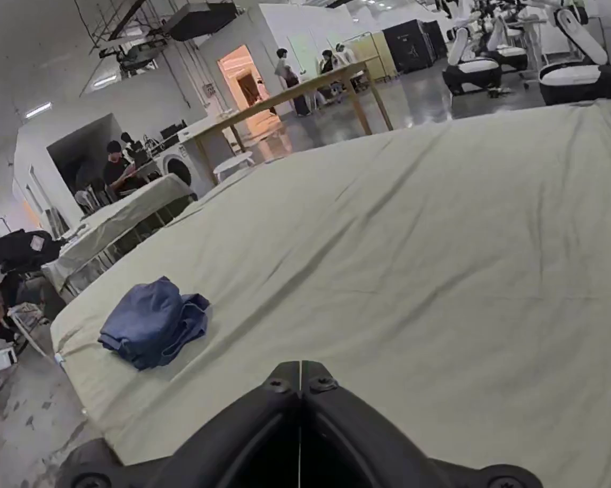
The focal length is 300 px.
Let me know the depth of the spot at [131, 98]. I need it in m. Number only.
6.26
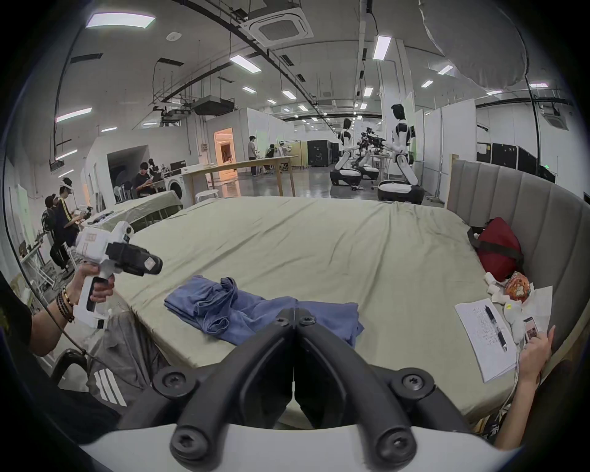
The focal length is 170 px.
Let me know the depth of the spot at [221, 156]. I need it in m. Number only.
7.05
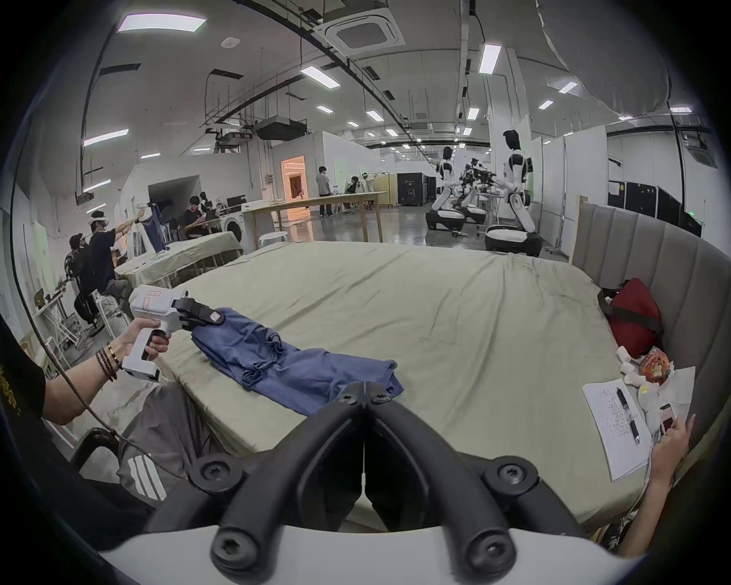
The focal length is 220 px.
Let me know the depth of the spot at [274, 164]. I need it in m. Number only.
6.80
